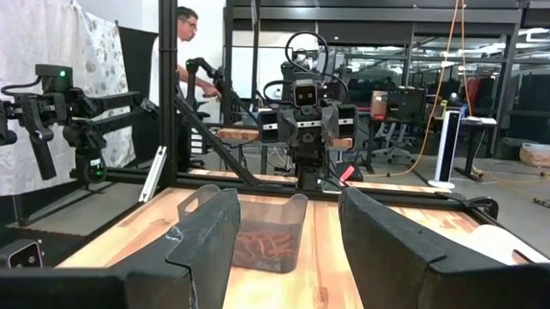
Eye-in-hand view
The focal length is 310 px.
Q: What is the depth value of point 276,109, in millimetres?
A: About 600mm
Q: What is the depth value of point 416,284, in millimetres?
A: About 65mm
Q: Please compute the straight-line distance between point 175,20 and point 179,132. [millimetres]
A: About 278mm
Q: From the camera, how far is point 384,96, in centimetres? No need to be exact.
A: About 392cm
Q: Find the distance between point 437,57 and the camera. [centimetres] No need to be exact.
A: About 400cm
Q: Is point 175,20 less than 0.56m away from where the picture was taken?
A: No
